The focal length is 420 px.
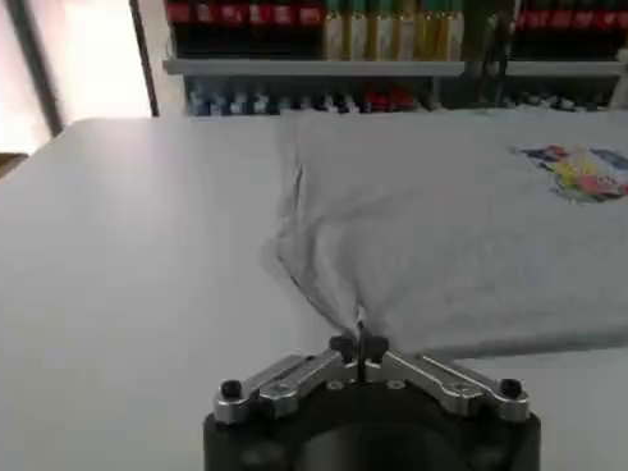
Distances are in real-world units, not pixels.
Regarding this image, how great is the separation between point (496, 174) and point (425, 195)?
0.319ft

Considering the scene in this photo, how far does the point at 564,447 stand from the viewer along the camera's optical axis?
177 mm

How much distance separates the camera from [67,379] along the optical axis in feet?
0.692

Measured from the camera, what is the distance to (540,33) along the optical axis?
1266 mm

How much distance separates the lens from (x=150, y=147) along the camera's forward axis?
47.3cm

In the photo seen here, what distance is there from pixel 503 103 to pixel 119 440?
1.577 m

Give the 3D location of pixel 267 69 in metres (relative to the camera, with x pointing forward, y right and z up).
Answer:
(1.227, -0.131, 0.477)

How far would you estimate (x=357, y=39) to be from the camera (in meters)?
1.228

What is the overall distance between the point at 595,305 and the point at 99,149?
0.482 m

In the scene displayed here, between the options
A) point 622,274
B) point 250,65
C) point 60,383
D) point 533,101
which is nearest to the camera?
point 60,383

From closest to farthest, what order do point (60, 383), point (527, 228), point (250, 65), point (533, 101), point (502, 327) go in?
point (60, 383), point (502, 327), point (527, 228), point (250, 65), point (533, 101)

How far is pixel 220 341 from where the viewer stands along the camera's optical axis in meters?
0.231

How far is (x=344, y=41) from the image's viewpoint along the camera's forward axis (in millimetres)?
1237

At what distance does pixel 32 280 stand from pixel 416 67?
1.210 m

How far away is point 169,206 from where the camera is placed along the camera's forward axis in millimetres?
361

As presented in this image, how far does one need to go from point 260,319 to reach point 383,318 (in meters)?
0.071

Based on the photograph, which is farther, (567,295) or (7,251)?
(7,251)

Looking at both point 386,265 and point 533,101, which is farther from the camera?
point 533,101

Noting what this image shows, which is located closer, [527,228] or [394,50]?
[527,228]

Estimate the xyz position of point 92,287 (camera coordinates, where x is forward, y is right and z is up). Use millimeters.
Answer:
(271, -139, -33)

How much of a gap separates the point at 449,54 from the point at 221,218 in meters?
1.166

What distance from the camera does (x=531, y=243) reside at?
1.021 ft

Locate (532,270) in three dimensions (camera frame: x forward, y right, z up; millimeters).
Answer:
(283, 151, -24)
